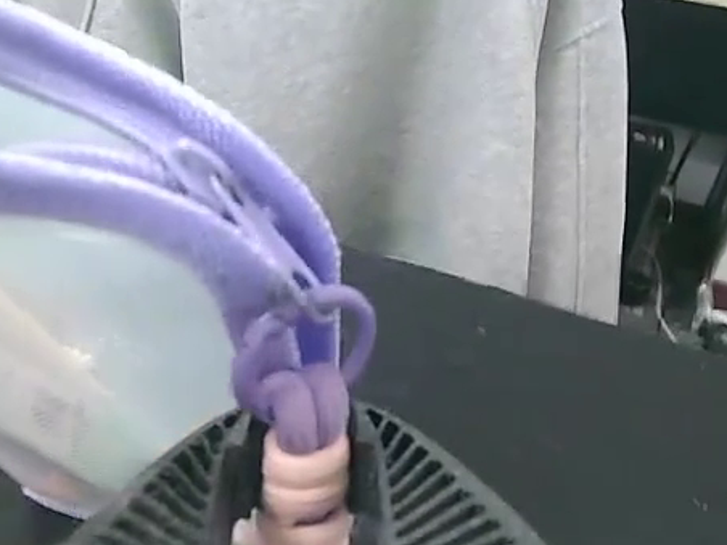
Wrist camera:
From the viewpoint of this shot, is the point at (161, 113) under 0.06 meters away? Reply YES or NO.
NO.
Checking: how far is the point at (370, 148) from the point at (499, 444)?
Roughly 0.308 meters.
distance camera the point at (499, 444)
Roughly 0.300 meters.
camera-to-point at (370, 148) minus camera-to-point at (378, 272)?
Roughly 0.170 meters.
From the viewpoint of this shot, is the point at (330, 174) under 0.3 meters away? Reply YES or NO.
NO.
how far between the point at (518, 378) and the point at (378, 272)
Roughly 0.096 meters.
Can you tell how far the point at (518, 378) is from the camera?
Roughly 0.331 meters.
